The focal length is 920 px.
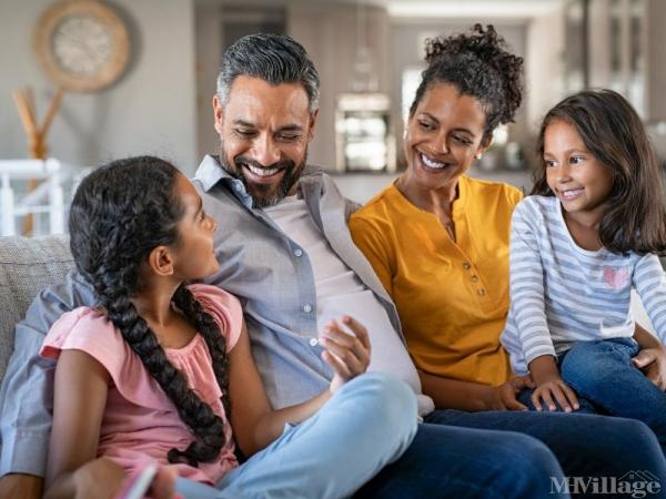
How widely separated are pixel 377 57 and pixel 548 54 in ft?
5.33

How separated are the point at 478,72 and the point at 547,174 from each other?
0.34m

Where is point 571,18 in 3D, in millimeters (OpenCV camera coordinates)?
(2058, -2001, 7996)

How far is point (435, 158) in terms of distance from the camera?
2.01 meters

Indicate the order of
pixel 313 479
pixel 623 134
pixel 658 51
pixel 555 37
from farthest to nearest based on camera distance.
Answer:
1. pixel 555 37
2. pixel 658 51
3. pixel 623 134
4. pixel 313 479

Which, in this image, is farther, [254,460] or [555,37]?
[555,37]

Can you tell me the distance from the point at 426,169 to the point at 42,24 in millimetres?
5137

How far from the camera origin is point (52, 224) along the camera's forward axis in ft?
11.9

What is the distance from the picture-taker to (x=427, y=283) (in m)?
1.93

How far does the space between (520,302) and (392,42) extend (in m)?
7.57

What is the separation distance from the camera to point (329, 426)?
1286 mm

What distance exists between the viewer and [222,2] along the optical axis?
27.0 feet

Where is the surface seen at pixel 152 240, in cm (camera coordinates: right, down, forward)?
(-28, -1, 143)

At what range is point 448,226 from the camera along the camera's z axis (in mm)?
2041

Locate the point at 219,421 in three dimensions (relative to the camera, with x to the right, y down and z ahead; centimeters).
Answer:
(-18, 27, 146)

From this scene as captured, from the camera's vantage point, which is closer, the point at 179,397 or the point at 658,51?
the point at 179,397

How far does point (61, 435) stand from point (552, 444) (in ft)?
2.49

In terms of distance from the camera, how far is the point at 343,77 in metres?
8.55

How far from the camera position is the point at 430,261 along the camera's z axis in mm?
1958

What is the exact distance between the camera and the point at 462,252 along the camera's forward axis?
1980mm

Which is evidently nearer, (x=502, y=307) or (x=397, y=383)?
(x=397, y=383)

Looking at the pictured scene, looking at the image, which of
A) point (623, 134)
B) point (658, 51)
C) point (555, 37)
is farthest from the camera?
point (555, 37)

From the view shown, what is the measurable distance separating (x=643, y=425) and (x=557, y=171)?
1.84 feet
